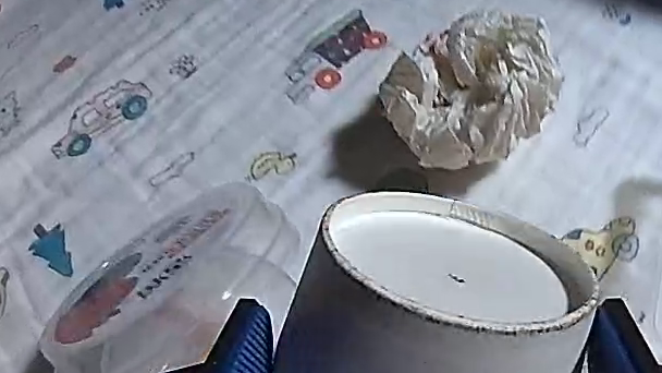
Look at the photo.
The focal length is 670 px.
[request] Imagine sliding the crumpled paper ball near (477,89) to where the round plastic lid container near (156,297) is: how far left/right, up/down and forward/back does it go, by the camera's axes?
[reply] Left: 9 cm, down: 6 cm and back: 7 cm
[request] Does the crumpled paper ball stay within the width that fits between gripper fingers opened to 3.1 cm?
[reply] No
